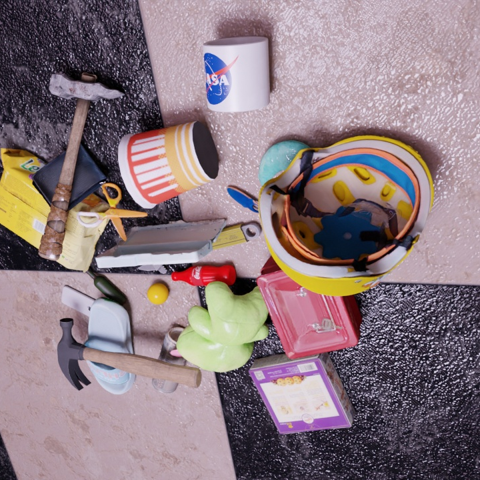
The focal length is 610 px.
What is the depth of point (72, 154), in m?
1.01
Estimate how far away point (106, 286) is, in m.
1.19
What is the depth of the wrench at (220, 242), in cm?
107.6
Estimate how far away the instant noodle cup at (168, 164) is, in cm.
97.0
